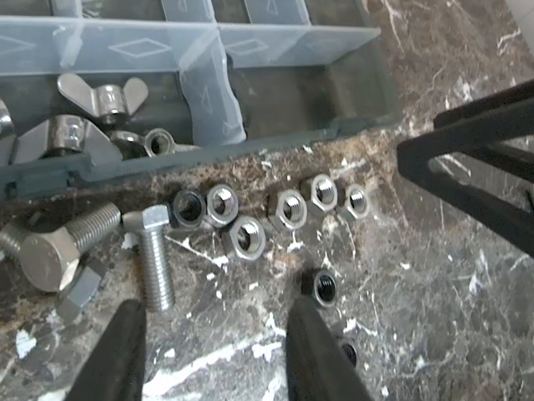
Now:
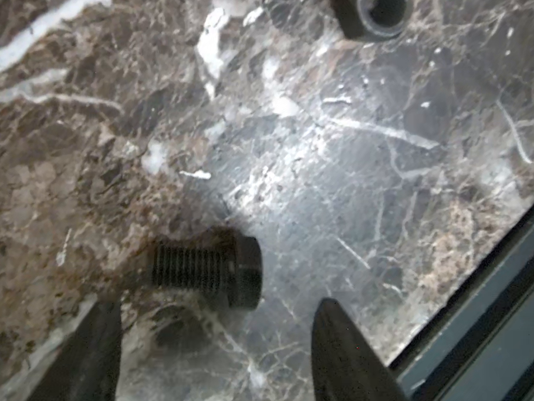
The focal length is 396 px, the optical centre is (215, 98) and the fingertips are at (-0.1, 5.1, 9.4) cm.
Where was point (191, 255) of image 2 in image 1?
out of view
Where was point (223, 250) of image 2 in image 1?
out of view
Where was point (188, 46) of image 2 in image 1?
[258, 397]
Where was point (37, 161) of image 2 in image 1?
out of view
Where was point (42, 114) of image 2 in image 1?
out of view
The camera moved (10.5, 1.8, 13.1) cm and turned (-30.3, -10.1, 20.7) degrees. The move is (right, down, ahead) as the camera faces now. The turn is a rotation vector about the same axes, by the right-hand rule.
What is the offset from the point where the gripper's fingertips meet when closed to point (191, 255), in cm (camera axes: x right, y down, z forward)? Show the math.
Match in image 1: out of view, so can't triangulate
Depth ~ 11.1 cm
Right of the camera ~ -0.7 cm
Down from the camera ~ 4.1 cm
From the fingertips = (right, down, depth) - fingertips = (-0.7, 4.1, 11.1) - (-0.1, 5.1, 9.4) = (-0.6, -1.0, 1.7) cm
Between the fingers? no
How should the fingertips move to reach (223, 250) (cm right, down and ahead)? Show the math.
Match in image 1: out of view, so can't triangulate
Depth ~ 11.5 cm
Right of the camera ~ 0.2 cm
Down from the camera ~ 4.1 cm
From the fingertips = (right, down, depth) - fingertips = (0.2, 4.1, 11.5) - (-0.1, 5.1, 9.4) = (0.3, -1.0, 2.1) cm
Between the fingers? no
